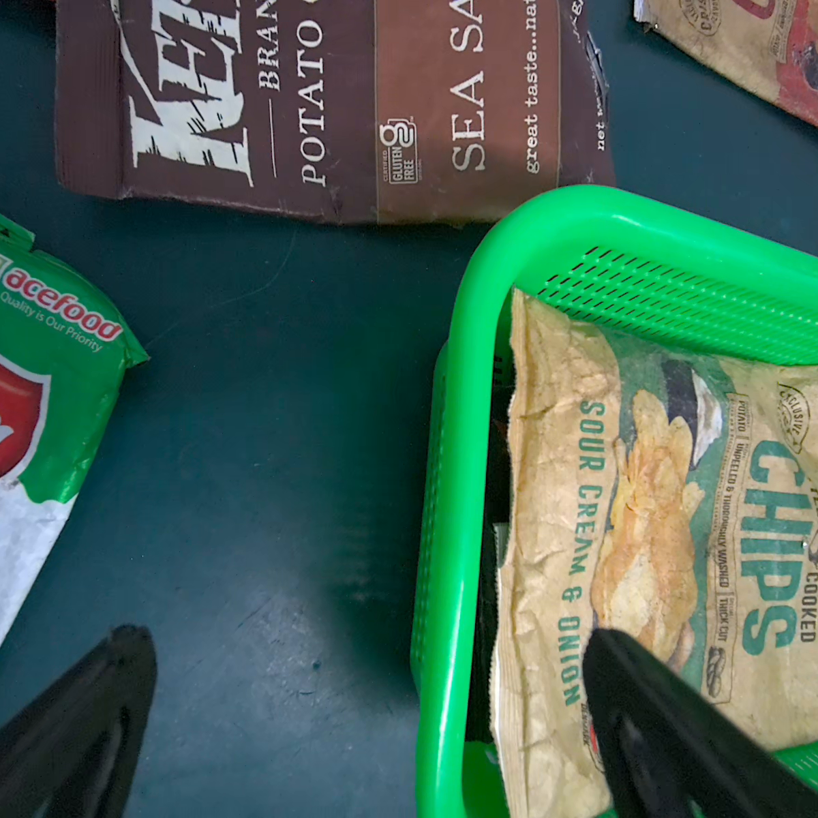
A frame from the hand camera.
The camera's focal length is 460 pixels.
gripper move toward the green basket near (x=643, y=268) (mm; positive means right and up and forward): (+123, +43, +146)
